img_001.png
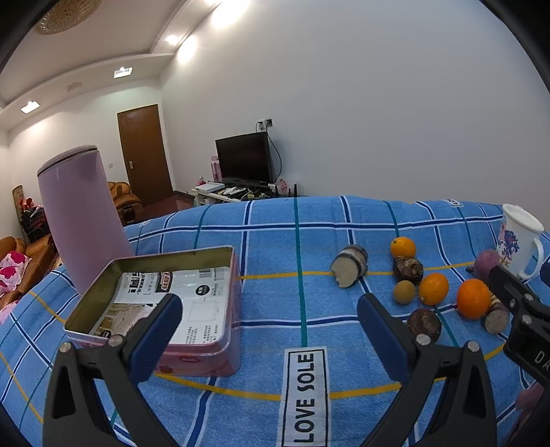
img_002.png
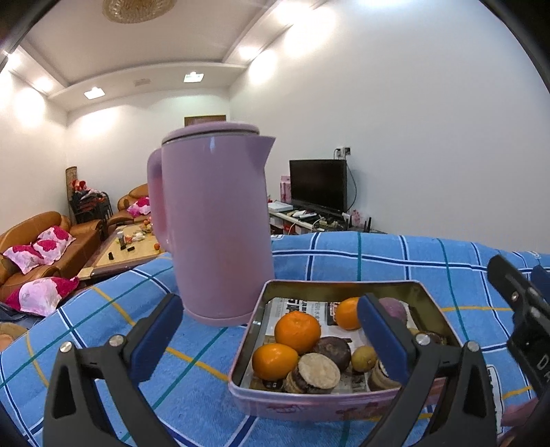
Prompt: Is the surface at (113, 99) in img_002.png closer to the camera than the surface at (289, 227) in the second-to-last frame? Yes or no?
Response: No

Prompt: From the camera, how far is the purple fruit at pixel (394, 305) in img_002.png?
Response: Roughly 17.3 centimeters

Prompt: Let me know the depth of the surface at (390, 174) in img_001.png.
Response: Roughly 110.1 centimeters

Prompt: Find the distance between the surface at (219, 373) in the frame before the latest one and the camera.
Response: Roughly 14.6 centimeters

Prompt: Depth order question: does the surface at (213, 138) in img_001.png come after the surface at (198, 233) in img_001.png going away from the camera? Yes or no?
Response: Yes

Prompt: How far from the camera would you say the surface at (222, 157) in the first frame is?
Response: Roughly 208.1 centimeters

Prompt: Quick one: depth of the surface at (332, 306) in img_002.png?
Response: Roughly 24.7 centimeters

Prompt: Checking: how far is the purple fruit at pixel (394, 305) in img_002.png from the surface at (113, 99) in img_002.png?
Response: Roughly 493.9 centimeters

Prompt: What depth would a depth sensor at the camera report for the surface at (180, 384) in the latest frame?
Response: Roughly 14.8 centimeters

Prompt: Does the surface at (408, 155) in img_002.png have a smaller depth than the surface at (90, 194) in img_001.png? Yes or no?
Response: No

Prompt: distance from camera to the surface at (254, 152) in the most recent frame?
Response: Roughly 20.2 centimeters

